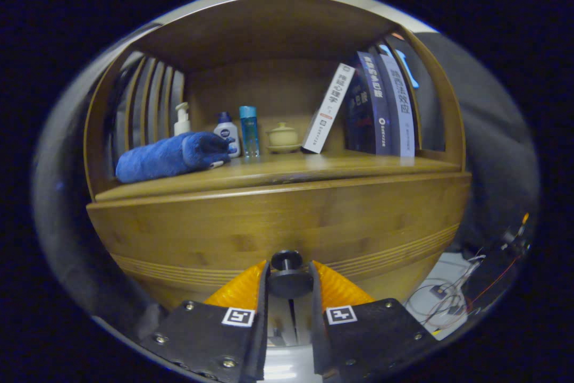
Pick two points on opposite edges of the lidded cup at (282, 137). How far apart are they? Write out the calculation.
Physical span ≈ 6.6 cm
Edge pixels: (268, 139), (298, 136)
Span in pixels = √((298 - 268)² + (139 - 136)²) = 30 px
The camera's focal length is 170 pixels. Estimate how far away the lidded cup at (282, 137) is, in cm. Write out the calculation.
Distance = focal length × physical span / span in pixels = 170 × 6.6 / 30 = 37.4 cm
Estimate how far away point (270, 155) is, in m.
0.362
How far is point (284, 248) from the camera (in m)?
0.145
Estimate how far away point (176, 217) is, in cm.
12.9
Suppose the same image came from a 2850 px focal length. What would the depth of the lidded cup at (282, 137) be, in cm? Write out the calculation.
Distance = focal length × physical span / span in pixels = 2850 × 6.6 / 30 = 627.0 cm
